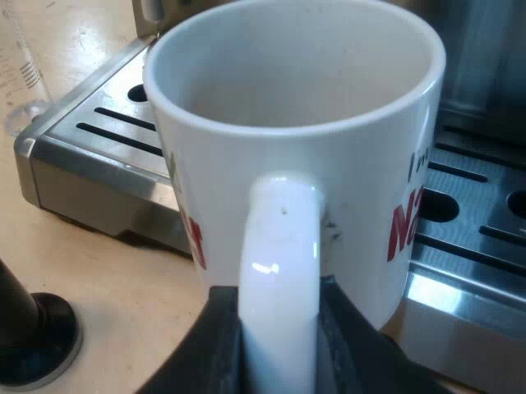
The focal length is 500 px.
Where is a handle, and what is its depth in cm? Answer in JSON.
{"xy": [280, 256], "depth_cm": 9.9}
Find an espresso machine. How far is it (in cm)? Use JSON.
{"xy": [90, 160], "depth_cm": 27.0}
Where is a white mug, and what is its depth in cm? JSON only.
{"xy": [294, 107], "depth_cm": 18.9}
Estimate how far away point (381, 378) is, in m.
0.071
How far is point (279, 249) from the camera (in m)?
0.100
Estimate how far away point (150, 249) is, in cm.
29.6
